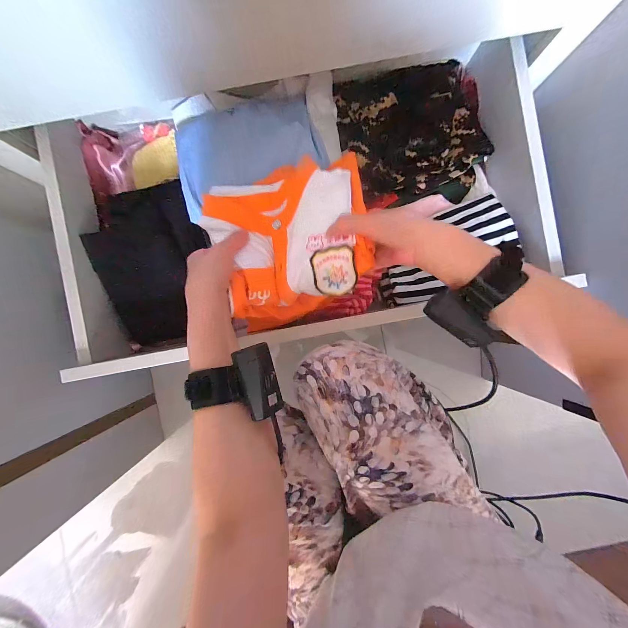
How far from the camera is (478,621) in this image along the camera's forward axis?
0.151 meters

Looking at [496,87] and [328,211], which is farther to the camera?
[496,87]

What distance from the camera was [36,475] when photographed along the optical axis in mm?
357

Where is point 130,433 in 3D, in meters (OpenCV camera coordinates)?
(-0.356, 0.231, 0.526)

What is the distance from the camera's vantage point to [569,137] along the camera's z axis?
39.7 cm

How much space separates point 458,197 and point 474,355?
368mm

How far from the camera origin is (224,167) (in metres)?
0.430

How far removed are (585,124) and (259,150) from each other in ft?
1.530

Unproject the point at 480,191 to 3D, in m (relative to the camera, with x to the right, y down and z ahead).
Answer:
(0.286, -0.211, 0.466)

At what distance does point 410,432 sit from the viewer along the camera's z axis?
0.310 meters

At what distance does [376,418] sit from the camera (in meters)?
0.298

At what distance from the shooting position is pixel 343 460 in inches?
12.32

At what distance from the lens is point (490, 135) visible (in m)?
0.445

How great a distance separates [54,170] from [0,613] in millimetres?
952

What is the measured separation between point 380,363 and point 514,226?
12.03 inches

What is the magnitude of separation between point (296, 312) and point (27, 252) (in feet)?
1.333

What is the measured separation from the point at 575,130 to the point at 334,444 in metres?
0.547

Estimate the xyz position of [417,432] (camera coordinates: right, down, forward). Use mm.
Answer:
(120, 137, 313)

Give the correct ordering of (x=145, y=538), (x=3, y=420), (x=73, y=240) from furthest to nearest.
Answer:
(x=145, y=538) → (x=73, y=240) → (x=3, y=420)

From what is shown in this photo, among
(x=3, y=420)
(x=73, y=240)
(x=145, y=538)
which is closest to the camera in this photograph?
(x=3, y=420)

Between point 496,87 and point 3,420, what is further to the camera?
point 496,87

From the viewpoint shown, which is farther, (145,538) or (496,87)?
(145,538)

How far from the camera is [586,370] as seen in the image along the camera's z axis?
240mm
